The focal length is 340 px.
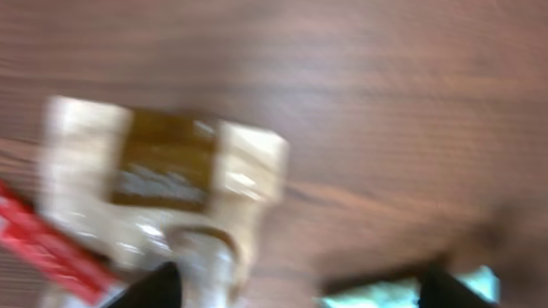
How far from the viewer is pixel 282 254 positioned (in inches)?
10.65

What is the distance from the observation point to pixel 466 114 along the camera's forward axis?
0.890 feet

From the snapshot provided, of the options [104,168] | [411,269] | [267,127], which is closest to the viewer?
[104,168]

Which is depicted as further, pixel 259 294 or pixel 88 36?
pixel 259 294

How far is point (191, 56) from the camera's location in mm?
242

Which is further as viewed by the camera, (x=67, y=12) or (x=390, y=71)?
(x=390, y=71)

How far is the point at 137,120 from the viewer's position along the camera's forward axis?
23.7cm

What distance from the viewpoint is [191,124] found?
24.2cm

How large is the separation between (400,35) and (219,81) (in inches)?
5.54

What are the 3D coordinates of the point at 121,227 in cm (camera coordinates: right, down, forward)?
(-9.8, 4.7, 22.6)

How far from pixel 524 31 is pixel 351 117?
162mm

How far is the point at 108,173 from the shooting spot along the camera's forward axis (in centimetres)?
22.7

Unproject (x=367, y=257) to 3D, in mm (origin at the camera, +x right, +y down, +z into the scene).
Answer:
(78, 87, 279)

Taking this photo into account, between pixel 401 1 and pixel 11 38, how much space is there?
0.27 m

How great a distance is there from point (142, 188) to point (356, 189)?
0.16 metres

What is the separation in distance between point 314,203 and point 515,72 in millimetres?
199

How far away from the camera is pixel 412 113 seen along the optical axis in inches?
10.47

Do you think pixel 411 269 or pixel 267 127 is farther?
pixel 411 269

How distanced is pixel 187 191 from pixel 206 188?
0.01 meters

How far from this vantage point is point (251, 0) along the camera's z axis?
241 millimetres

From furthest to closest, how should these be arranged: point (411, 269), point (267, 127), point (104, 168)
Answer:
point (411, 269), point (267, 127), point (104, 168)

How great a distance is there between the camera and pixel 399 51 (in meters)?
0.26

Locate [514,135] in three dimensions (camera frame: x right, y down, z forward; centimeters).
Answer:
(20.6, -1.6, 27.9)
